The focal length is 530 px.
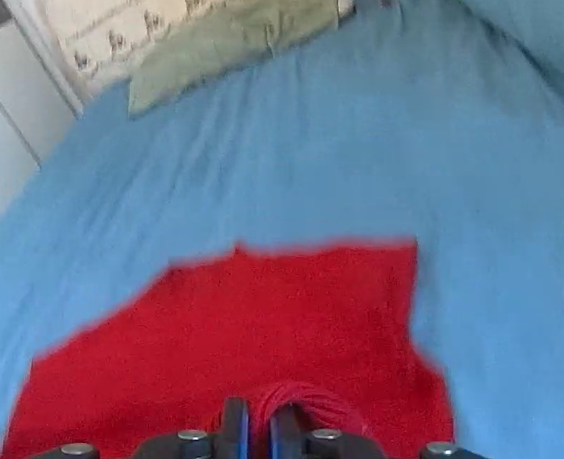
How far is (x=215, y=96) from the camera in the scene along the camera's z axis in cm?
115.4

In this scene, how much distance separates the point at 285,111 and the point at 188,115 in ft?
1.059

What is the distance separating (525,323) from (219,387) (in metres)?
0.241

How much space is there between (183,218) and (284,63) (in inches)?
21.83

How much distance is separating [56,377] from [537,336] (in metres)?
0.483

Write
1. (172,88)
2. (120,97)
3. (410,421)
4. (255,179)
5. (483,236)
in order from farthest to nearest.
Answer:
(120,97), (172,88), (255,179), (483,236), (410,421)

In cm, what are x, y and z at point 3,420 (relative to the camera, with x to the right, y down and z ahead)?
(-32.1, 21.1, 52.1)

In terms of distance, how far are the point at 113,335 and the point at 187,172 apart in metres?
0.372

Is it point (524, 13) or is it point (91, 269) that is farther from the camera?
point (91, 269)

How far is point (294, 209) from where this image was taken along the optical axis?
0.604m

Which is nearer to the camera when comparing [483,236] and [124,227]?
[483,236]

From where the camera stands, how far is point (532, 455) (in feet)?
0.842

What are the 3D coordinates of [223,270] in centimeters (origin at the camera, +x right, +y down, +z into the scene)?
(-6.2, 4.3, 56.2)

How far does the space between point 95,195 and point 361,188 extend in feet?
2.018

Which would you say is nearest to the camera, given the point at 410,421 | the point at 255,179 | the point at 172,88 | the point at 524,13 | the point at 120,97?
the point at 410,421

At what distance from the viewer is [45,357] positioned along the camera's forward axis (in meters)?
0.585

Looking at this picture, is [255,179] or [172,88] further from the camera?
[172,88]

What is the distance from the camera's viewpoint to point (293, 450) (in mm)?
98

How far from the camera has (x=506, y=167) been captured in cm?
47.1

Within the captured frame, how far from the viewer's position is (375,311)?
1.325ft

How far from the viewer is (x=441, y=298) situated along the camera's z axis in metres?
0.389

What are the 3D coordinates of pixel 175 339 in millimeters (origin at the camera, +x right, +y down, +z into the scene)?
(-101, 104, 493)

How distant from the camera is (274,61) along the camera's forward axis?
3.855ft
